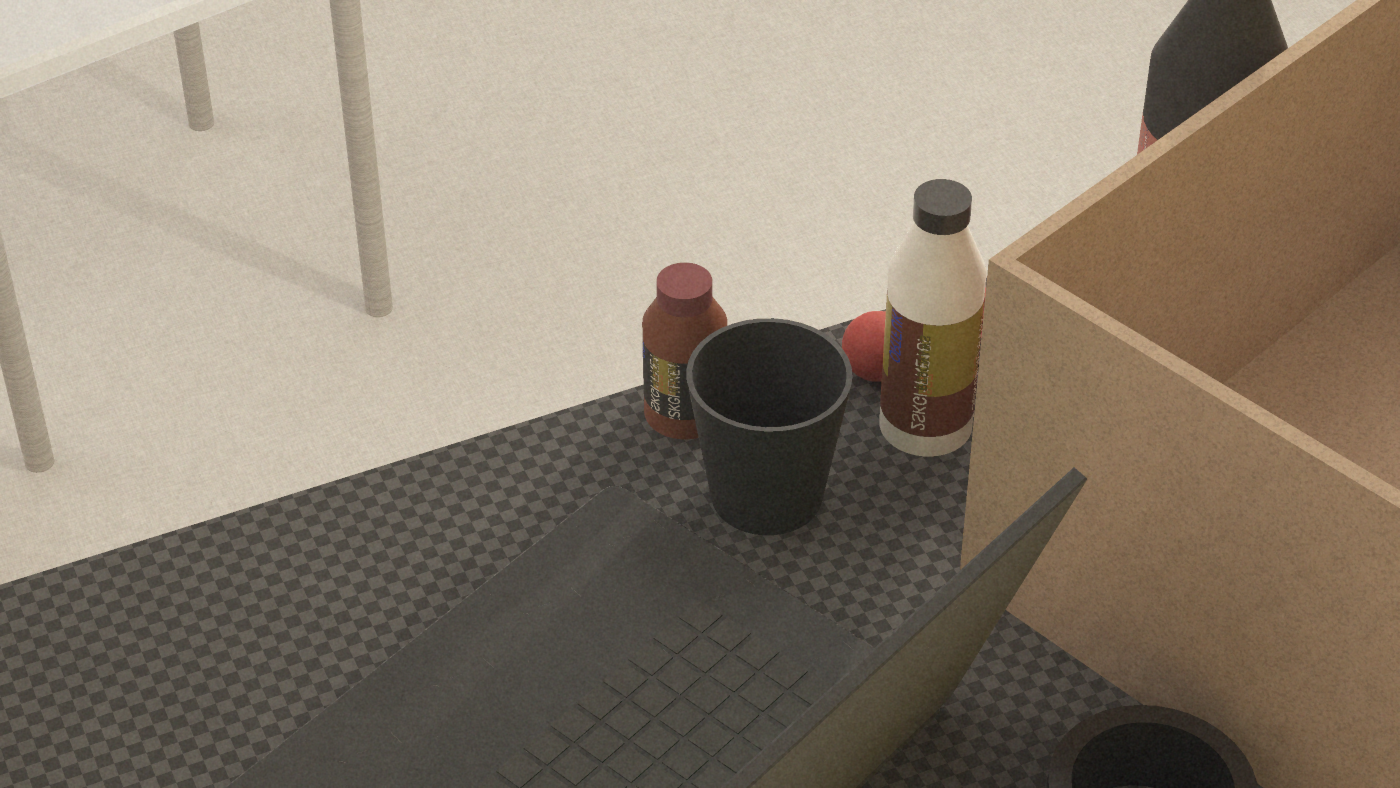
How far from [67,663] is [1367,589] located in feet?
2.123

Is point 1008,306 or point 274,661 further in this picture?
point 274,661

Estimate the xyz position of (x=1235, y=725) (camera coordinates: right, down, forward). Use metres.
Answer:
(0.260, 0.161, 1.317)

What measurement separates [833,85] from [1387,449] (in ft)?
5.310

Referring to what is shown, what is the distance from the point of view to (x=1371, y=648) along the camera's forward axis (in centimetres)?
121.5

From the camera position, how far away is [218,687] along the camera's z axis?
4.505 ft

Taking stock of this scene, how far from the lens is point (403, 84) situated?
305.2 cm

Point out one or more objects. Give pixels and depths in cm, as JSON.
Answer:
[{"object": "bottle", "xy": [675, 344], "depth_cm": 145.6}]

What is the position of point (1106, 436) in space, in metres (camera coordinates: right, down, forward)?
(0.191, 0.020, 1.277)

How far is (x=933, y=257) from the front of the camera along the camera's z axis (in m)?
1.406

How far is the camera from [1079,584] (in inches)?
53.22

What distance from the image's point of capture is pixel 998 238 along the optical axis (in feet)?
9.366

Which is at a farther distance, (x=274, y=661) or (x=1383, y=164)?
(x=1383, y=164)

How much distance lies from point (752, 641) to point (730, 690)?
0.110ft

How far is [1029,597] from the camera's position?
138.9 centimetres

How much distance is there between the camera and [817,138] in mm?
2979

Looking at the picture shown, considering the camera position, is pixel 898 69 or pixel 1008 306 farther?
pixel 898 69

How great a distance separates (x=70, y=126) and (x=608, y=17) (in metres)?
0.623
